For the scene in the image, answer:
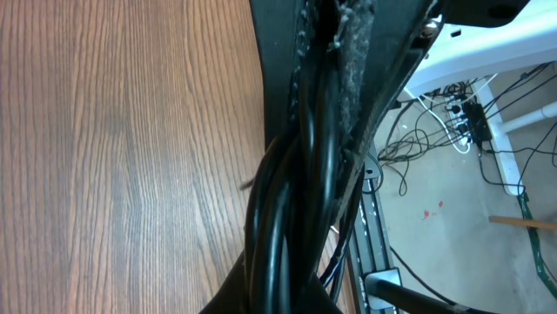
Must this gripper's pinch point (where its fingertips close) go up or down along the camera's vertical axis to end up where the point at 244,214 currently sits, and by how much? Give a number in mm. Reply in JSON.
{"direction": "down", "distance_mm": 46}

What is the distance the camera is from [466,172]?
1378 mm

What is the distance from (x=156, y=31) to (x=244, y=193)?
29.5cm

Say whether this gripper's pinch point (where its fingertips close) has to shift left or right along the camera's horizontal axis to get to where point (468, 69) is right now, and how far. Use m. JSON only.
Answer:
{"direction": "right", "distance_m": 0.158}

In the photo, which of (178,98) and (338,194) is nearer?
(338,194)

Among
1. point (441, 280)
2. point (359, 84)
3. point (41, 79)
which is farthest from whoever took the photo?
point (441, 280)

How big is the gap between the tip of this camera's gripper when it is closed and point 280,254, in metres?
0.03

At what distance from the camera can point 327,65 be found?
65 millimetres

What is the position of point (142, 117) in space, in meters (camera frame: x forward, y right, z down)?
(0.415, -0.202, -0.059)

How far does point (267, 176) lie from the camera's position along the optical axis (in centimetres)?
7.0

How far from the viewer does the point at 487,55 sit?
0.22 metres

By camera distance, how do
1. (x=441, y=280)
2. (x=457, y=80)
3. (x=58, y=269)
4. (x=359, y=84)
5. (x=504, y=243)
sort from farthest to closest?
1. (x=504, y=243)
2. (x=441, y=280)
3. (x=58, y=269)
4. (x=457, y=80)
5. (x=359, y=84)

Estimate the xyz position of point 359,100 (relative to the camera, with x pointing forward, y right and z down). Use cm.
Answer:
(6.4, 1.8, -1.3)

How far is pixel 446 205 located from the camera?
4.338ft

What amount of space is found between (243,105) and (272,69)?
0.38 m

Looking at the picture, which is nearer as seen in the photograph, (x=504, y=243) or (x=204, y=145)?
(x=204, y=145)

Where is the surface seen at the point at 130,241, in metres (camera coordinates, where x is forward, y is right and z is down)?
(0.375, -0.199, 0.111)

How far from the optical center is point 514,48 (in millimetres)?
209

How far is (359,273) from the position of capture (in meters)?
0.39

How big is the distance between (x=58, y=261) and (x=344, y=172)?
435mm

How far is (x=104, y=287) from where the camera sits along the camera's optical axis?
0.36 metres

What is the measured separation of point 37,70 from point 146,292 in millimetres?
357

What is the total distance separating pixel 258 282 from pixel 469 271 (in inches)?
61.33

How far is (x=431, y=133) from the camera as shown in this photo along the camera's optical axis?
138.9 centimetres

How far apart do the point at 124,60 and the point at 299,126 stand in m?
0.46

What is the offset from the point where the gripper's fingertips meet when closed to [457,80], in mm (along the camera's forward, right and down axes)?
(154, 159, -102)
